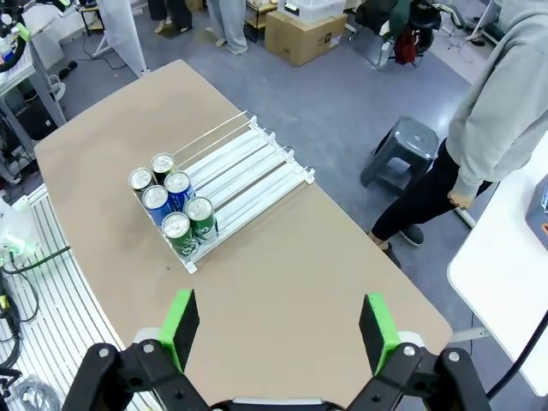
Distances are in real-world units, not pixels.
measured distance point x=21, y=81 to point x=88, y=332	1.9 meters.
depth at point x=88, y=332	0.7 meters.
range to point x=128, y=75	2.1 meters.
